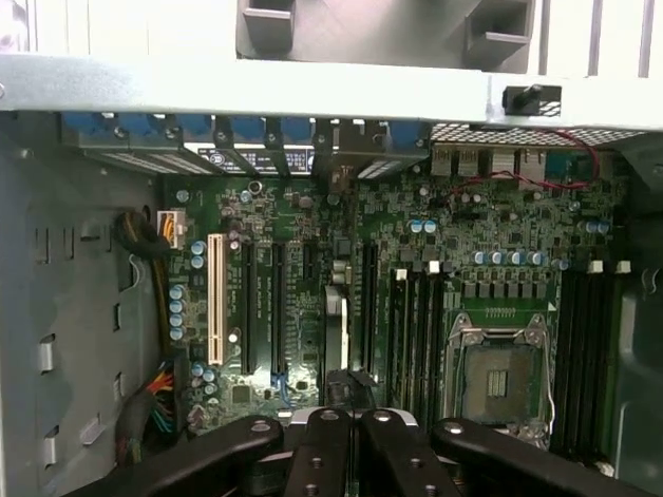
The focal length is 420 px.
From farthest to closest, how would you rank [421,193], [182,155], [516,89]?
[421,193]
[182,155]
[516,89]

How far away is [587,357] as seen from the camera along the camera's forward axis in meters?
0.296

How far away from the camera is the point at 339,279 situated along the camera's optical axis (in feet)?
0.740

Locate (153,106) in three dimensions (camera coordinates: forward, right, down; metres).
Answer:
(0.127, -0.055, -0.044)

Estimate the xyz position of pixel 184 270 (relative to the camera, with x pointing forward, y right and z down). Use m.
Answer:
(0.278, -0.099, 0.015)

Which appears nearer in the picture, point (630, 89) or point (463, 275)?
point (630, 89)

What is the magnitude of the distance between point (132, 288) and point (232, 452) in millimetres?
179

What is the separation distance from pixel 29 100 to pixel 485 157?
240mm

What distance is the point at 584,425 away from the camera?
0.994 feet

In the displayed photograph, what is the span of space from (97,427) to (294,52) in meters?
0.258

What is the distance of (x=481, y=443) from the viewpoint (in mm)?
93

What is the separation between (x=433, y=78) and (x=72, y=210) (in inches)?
6.10

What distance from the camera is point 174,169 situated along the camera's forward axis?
23.8cm

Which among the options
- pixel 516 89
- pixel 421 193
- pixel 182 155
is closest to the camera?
pixel 516 89

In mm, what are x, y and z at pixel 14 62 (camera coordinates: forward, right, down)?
(122, -94, -55)

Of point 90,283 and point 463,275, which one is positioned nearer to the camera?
point 90,283

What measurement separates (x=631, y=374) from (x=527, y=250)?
117mm

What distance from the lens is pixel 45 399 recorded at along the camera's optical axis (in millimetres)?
160

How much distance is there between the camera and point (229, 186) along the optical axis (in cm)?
27.7

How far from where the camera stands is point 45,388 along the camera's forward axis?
160 mm

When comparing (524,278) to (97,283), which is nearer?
(97,283)

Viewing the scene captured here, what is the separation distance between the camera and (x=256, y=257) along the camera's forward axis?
0.918 feet

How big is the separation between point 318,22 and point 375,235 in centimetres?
15.4
